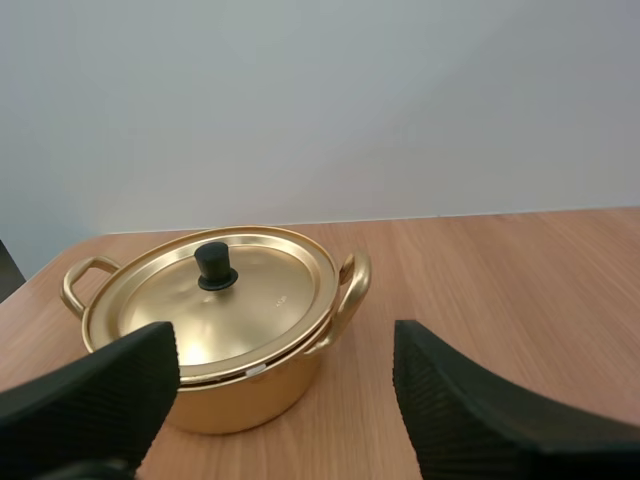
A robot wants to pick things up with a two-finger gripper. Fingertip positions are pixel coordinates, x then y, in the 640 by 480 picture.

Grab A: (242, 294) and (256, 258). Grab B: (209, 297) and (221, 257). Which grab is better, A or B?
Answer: B

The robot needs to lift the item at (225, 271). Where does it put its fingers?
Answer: [[172, 278], [260, 275]]

